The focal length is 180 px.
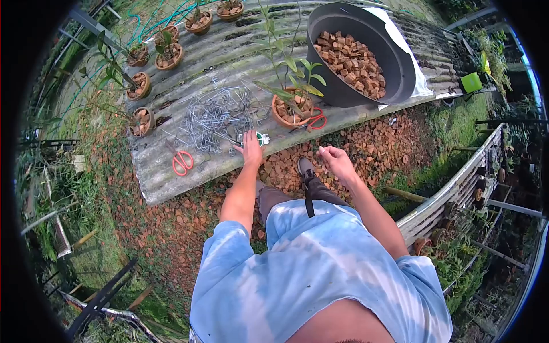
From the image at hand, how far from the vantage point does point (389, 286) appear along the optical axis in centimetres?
18.4

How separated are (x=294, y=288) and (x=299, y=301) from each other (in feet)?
0.080

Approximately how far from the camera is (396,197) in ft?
4.872

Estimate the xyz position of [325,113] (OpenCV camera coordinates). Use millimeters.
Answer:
(187, -289, 763)

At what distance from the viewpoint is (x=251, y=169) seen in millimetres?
567

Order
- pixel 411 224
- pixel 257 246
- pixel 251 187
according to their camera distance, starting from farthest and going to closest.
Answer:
pixel 257 246 → pixel 411 224 → pixel 251 187

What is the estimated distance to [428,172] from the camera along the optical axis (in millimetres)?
1450

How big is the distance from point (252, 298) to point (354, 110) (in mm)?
873

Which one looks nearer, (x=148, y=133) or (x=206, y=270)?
(x=206, y=270)

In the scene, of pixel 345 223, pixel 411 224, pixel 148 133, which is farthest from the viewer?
pixel 411 224

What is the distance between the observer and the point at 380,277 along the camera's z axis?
0.206m

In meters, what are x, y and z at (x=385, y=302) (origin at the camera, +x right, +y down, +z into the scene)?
(0.132, 0.167, 0.156)

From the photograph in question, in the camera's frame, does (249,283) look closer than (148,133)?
Yes

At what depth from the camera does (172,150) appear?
66.9 cm

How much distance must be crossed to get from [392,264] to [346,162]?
31.7cm

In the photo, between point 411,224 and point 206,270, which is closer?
point 206,270

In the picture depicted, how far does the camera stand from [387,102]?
53.3 centimetres

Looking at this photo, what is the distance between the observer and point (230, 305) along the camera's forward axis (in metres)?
0.182

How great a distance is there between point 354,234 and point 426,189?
69.64 inches

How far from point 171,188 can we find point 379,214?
82.0 centimetres

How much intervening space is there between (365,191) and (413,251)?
0.903 metres

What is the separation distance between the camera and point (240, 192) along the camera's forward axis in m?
0.442

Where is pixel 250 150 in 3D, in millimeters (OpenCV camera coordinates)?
(-124, -90, 635)
